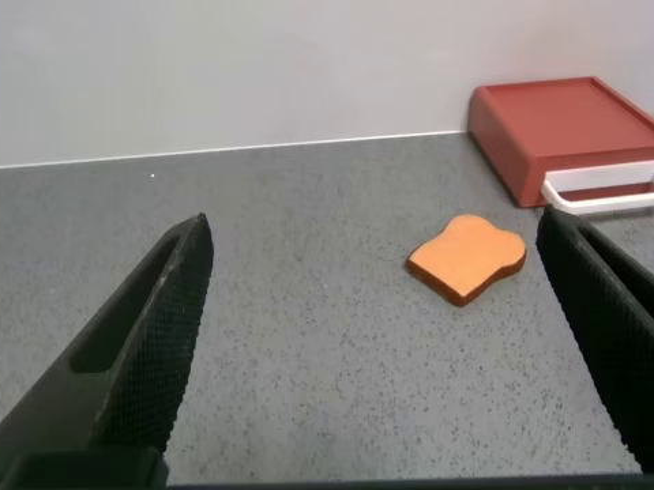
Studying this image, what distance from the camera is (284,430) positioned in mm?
369

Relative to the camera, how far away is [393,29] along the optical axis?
617 millimetres

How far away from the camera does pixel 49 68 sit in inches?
25.22

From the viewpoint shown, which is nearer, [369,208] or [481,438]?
[481,438]

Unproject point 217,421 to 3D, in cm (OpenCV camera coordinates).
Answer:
(-9.4, 15.1, 38.0)

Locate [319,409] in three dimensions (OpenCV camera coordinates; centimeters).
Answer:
(-0.6, 14.2, 38.1)

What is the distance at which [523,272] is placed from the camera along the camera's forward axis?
0.478 meters

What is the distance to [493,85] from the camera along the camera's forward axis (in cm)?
66.9

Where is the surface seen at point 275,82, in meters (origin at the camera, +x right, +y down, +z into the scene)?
(-0.076, -0.244, 0.661)

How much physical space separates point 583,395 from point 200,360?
34.8 cm

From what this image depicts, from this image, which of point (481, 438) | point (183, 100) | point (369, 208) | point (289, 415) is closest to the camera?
point (481, 438)

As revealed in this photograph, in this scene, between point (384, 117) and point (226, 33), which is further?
point (384, 117)

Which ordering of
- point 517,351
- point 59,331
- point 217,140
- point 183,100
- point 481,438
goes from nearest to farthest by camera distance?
point 481,438 → point 517,351 → point 59,331 → point 183,100 → point 217,140

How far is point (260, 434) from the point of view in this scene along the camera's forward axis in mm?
368

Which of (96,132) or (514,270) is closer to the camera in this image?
(514,270)

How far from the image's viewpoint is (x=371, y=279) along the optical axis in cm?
48.9

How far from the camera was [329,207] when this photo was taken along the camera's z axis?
0.592 meters

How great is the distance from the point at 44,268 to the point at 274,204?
11.48 inches

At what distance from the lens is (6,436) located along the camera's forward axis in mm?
62

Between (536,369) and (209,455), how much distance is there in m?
0.292

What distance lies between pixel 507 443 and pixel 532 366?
79 mm

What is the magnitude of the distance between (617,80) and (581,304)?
0.748 meters

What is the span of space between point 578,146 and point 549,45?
20.3cm
